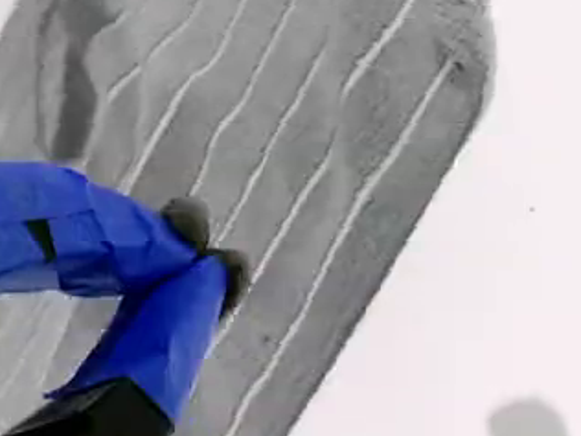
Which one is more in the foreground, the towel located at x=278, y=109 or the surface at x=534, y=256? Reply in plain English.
Should be the surface at x=534, y=256.
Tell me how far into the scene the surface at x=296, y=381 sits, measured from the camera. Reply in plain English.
Looks like 264 mm.
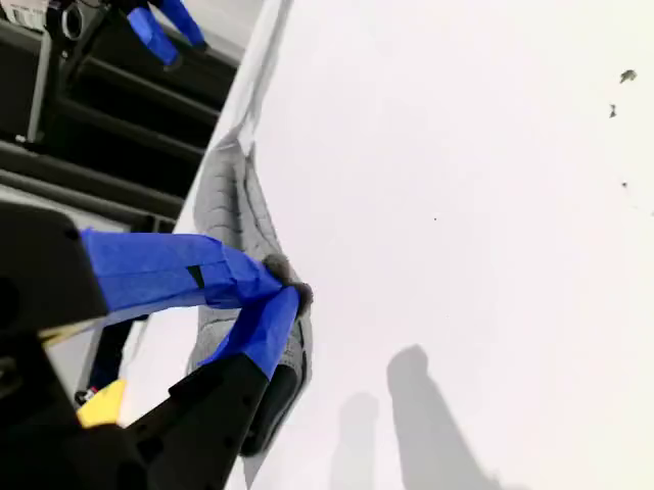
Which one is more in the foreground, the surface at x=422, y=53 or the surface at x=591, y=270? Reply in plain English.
Should be the surface at x=591, y=270.
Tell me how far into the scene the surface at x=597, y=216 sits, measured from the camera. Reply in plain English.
Looks like 110 mm.
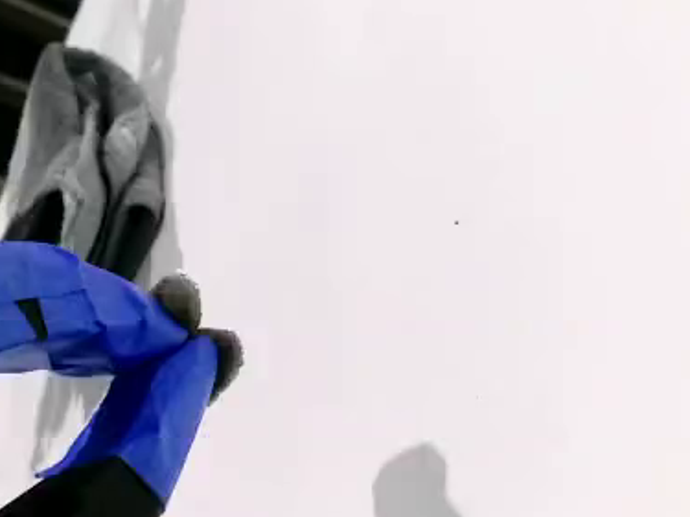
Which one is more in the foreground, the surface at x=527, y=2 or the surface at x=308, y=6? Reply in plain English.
Should be the surface at x=527, y=2.
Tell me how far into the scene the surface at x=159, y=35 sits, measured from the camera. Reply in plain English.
Looks like 427 mm.
